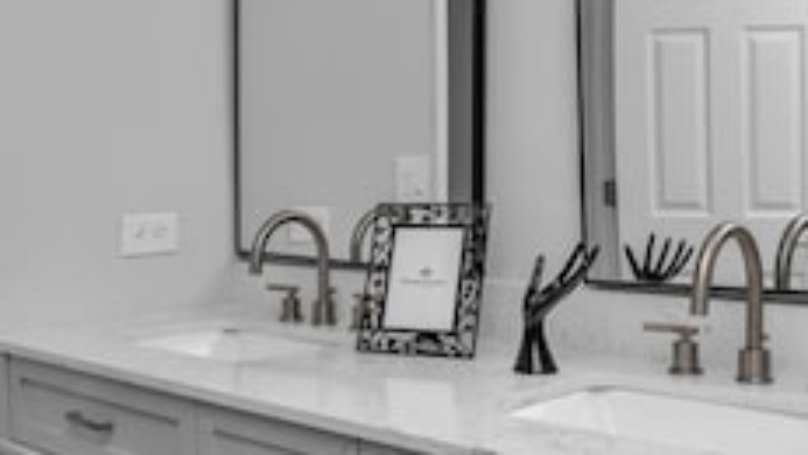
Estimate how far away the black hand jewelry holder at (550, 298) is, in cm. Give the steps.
Endpoints: (576, 242), (529, 375)
True span ~ 20.9 cm
Span in the image = sqrt((576 - 529)**2 + (375 - 242)**2) = 141 px
Focal length ~ 1060 px
Distance from the camera = focal length * true span / span in the image = 1060 * 20.9 / 141 = 157.1 cm
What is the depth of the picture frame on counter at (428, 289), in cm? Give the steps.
Endpoints: (420, 202), (420, 355)
True span ~ 25.8 cm
Span in the image = 355 - 202 = 153 px
Distance from the camera = focal length * true span / span in the image = 1060 * 25.8 / 153 = 178.7 cm
